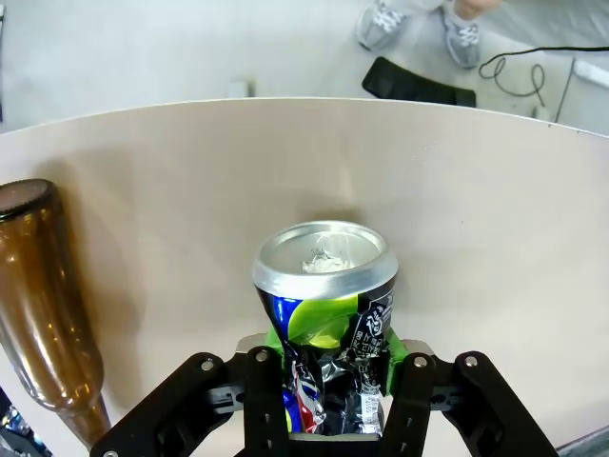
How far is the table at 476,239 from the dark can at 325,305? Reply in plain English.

A string stretched from the table at 476,239 to the dark can at 325,305 would measure 8.5cm.

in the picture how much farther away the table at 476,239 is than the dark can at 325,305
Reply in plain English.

The offset in depth of the table at 476,239 relative to the dark can at 325,305 is 3.9cm.

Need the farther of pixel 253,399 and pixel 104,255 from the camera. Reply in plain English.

Seen from the camera, of pixel 253,399 and pixel 104,255 the further one is pixel 104,255.

